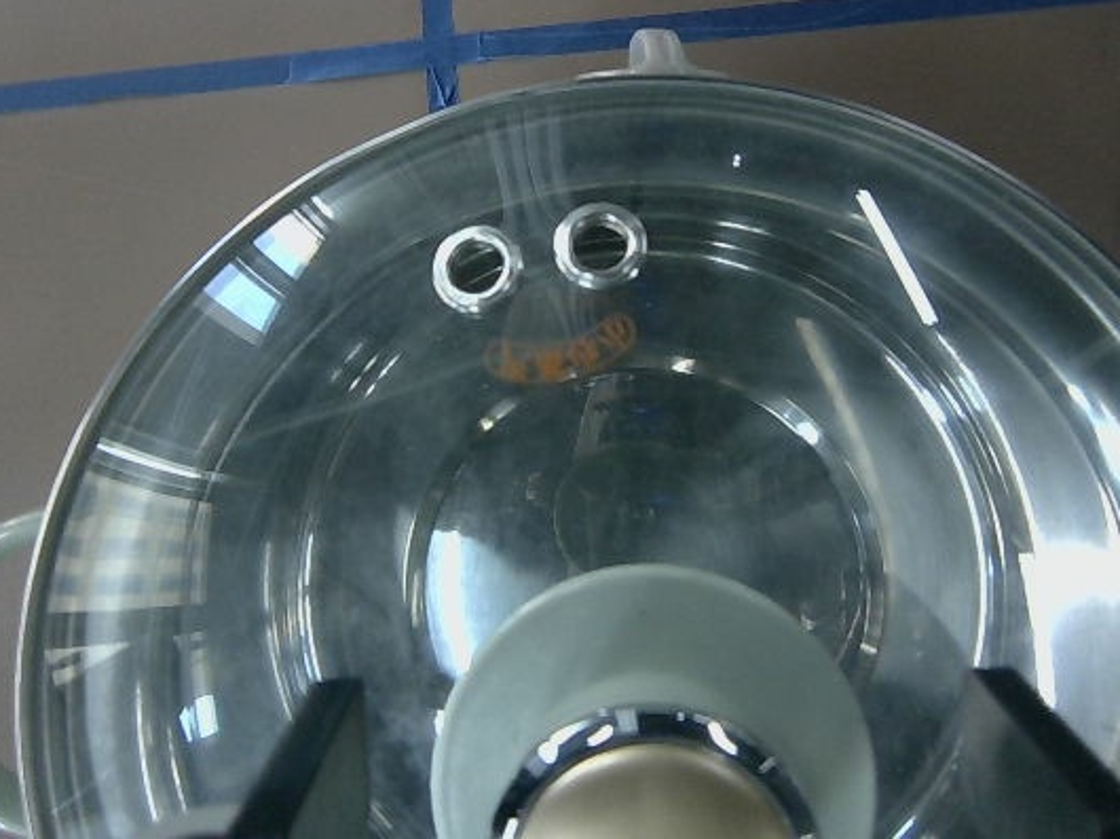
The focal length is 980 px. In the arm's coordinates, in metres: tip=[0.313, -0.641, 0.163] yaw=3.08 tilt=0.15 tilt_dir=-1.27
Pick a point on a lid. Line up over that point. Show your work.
Lid: at (928, 436)
Where the gripper would land: (658, 692)
Offset right in the picture ≈ 0.069 m
Offset up in the picture ≈ 0.035 m
Picture right, in the arm's axes = (cos(yaw), sin(yaw)) = (cos(3.08), sin(3.08)) = (-0.998, 0.062)
Picture up, in the arm's axes = (-sin(yaw), cos(yaw)) = (-0.062, -0.998)
Move = offset right × picture right + offset up × picture up = 0.069 × (-0.998, 0.062) + 0.035 × (-0.062, -0.998) = (-0.071, -0.031) m
New position = tip + move = (0.313, -0.641) + (-0.071, -0.031) = (0.242, -0.672) m
Distance to move = √((-0.071)² + (-0.031)²) = 0.077 m
Lined up to begin with (within 0.02 m)? 0.077 ≥ 0.02, so no
